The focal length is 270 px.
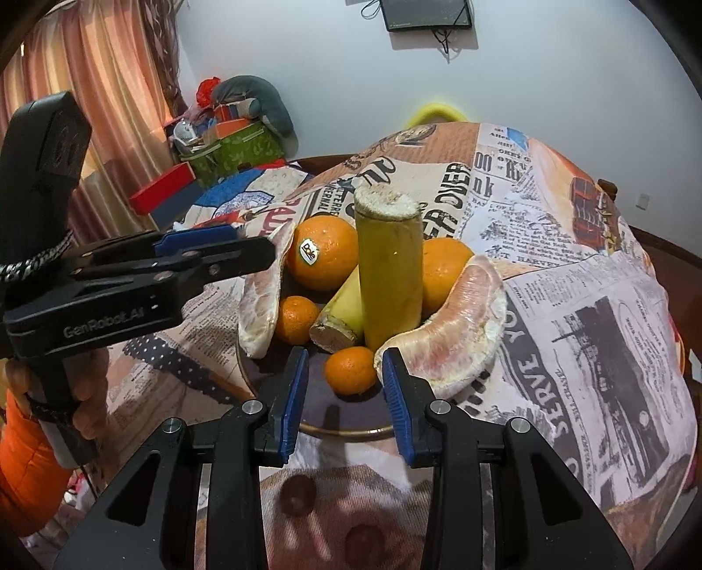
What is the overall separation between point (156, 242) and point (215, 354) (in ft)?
0.364

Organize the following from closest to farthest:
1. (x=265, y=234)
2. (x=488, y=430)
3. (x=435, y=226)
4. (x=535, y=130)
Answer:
(x=488, y=430) < (x=435, y=226) < (x=265, y=234) < (x=535, y=130)

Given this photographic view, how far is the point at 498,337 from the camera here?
0.135m

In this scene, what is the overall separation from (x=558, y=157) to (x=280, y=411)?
62.2 centimetres

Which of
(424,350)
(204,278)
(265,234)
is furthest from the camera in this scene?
(265,234)

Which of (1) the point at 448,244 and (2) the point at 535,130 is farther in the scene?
(2) the point at 535,130

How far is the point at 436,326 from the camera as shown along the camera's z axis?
0.484 ft

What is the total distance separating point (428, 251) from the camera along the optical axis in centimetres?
18.3

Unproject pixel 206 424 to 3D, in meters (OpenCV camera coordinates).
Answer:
(-0.041, 0.040, 0.067)

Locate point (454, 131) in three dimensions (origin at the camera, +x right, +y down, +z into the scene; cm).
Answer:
(22.5, -32.3, 44.8)

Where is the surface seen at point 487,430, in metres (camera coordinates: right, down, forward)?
(0.046, 0.045, 0.070)

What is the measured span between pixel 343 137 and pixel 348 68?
0.431m

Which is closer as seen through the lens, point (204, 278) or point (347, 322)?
point (204, 278)

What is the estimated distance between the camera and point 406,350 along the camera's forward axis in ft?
0.467

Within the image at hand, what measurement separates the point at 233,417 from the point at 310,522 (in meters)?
0.102

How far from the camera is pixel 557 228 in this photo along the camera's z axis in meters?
0.249

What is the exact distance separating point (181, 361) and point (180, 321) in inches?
6.32

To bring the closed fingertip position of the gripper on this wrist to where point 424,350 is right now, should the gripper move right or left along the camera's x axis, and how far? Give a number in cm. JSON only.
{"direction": "right", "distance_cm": 4.3}

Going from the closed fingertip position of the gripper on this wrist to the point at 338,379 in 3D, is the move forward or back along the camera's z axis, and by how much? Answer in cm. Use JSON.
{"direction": "forward", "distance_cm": 2.6}

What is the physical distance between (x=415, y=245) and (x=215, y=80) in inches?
81.60

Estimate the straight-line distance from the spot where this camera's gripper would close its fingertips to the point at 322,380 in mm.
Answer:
60

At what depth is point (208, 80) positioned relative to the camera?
1.305 meters

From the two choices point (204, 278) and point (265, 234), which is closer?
point (204, 278)

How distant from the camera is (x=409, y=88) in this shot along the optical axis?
104.0 cm

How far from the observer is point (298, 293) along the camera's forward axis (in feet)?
0.780

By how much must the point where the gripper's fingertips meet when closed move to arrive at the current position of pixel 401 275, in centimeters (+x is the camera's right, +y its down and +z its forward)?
(2.7, -4.4, 0.2)

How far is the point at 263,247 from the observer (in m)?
0.135
